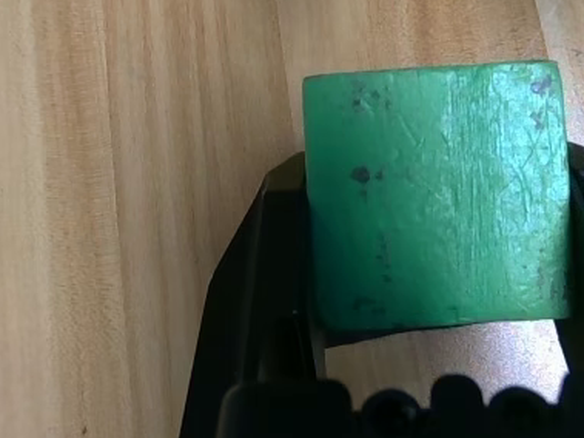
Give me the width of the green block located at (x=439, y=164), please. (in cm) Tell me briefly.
The green block located at (x=439, y=164) is approximately 3.9 cm in width.

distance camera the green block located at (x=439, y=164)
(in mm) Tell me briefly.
Along the camera's viewing axis, the green block located at (x=439, y=164) is 92 mm out.

